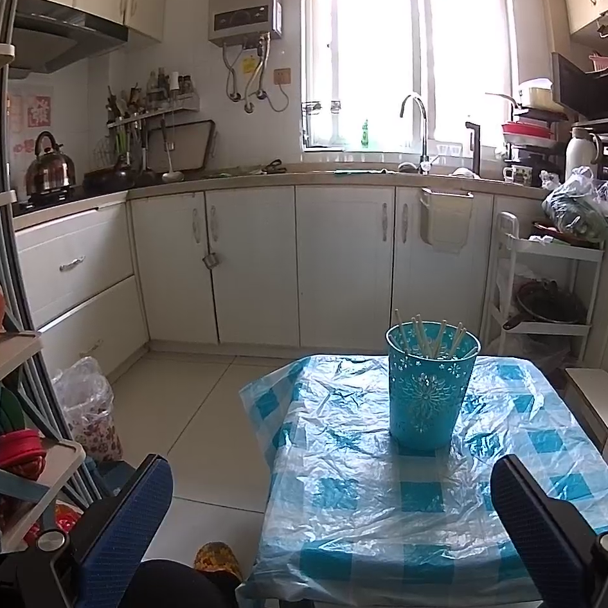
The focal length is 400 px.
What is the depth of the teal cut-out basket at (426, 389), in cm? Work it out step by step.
Real size: about 10.9 cm
Edges: (389, 386), (467, 386)
Size in the image = 467 - 389 = 78 px
Depth = focal length * real size / size in the image = 400 * 10.9 / 78 = 55.9 cm
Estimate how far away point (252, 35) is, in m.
1.44
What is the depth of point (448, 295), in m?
1.49
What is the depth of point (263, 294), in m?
1.58
